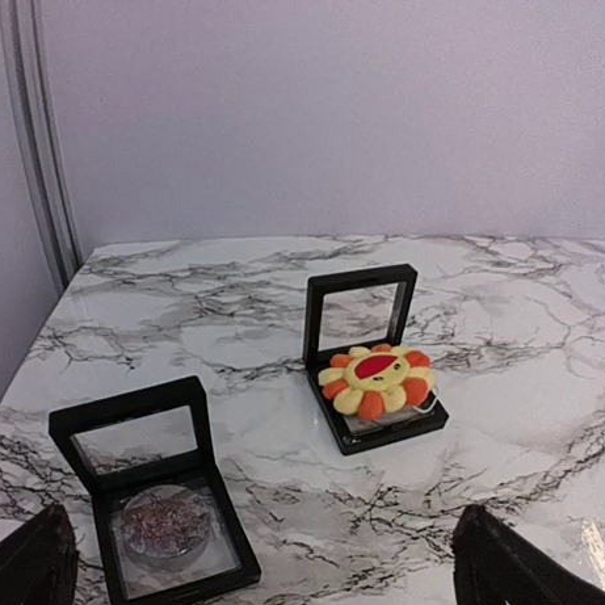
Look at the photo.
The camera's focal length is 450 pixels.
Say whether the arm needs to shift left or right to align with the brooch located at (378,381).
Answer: To line up with the brooch located at (378,381), the gripper must shift right.
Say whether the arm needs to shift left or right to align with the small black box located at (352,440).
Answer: To line up with the small black box located at (352,440), the gripper must shift right.
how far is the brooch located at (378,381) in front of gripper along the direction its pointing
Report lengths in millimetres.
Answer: The gripper's remaining advance to be level with the brooch located at (378,381) is 146 millimetres.
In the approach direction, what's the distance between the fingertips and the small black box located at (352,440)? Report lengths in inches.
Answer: The axial distance from the jaws to the small black box located at (352,440) is 4.9 inches.
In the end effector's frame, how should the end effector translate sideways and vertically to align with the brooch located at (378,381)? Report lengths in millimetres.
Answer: To line the gripper up with the brooch located at (378,381) in its own frame, it should move 65 millimetres right and 55 millimetres down.
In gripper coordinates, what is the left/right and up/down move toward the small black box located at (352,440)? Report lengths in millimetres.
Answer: The alignment correction needed for the small black box located at (352,440) in gripper coordinates is 49 millimetres right and 80 millimetres down.
